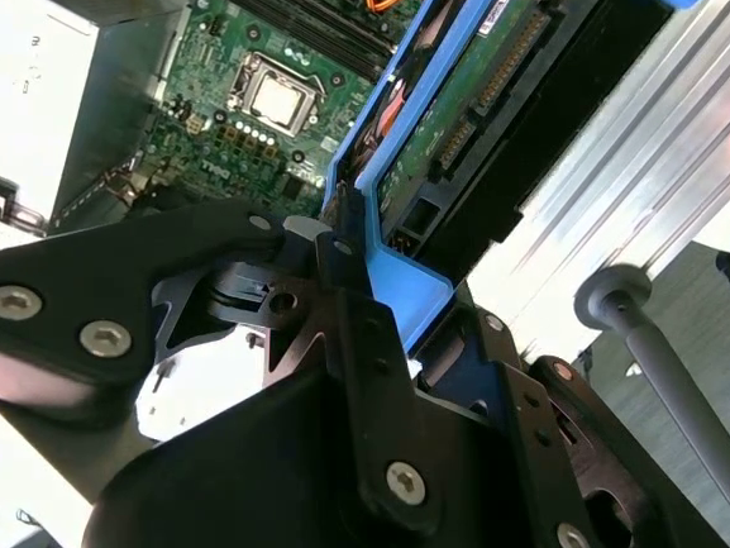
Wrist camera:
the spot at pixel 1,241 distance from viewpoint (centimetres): 31.5
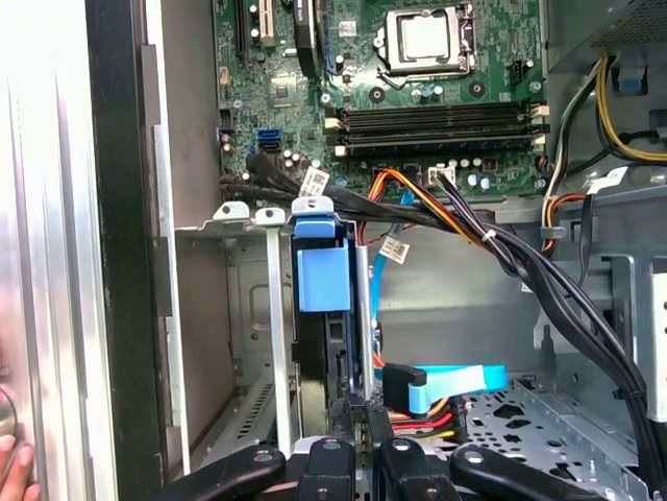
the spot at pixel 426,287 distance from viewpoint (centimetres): 32.9
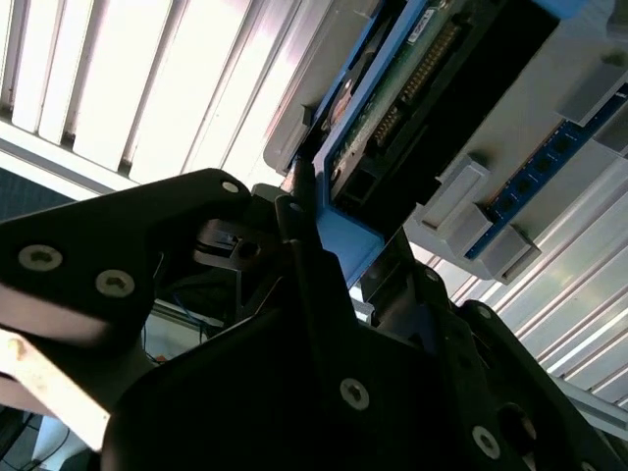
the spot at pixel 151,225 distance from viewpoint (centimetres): 8.3
